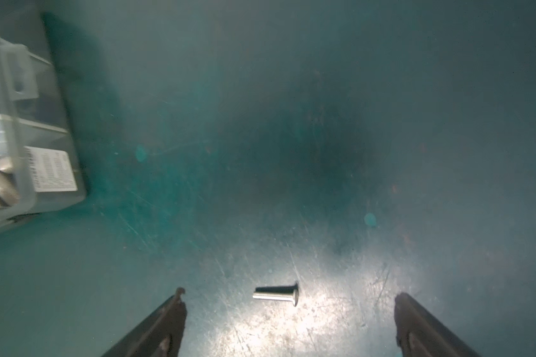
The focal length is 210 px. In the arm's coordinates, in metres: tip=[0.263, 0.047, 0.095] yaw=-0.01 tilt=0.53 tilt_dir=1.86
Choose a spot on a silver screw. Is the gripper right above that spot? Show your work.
Silver screw: at (263, 295)
Spot straight below the gripper: (303, 253)
Offset right in the image ≈ -0.034 m
Offset up in the image ≈ -0.034 m
Image right, in the arm's axes = (cos(yaw), sin(yaw)) = (cos(-0.01), sin(-0.01)) = (1.000, -0.010)
Image up, in the arm's axes = (-sin(yaw), cos(yaw)) = (0.010, 1.000)
Move = offset right · image right + offset up · image up = -0.034 · (1.000, -0.010) + (-0.034) · (0.010, 1.000) = (-0.034, -0.034) m
Goal = tip + move = (0.263, 0.047) + (-0.034, -0.034) = (0.229, 0.013) m
Length of the move = √((-0.034)² + (-0.034)²) = 0.048 m
Lined up (within 0.02 m)? 0.048 ≥ 0.02, so no
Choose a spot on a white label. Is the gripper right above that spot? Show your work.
White label: at (51, 169)
Spot straight below the gripper: (303, 253)
Offset right in the image ≈ -0.207 m
Offset up in the image ≈ 0.065 m
Image right, in the arm's axes = (cos(yaw), sin(yaw)) = (cos(-0.01), sin(-0.01)) = (1.000, -0.010)
Image up, in the arm's axes = (-sin(yaw), cos(yaw)) = (0.010, 1.000)
Move = offset right · image right + offset up · image up = -0.207 · (1.000, -0.010) + 0.065 · (0.010, 1.000) = (-0.206, 0.067) m
Goal = tip + move = (0.263, 0.047) + (-0.206, 0.067) = (0.057, 0.114) m
Length of the move = √((-0.206)² + 0.067²) = 0.217 m
Lined up (within 0.02 m)? 0.217 ≥ 0.02, so no
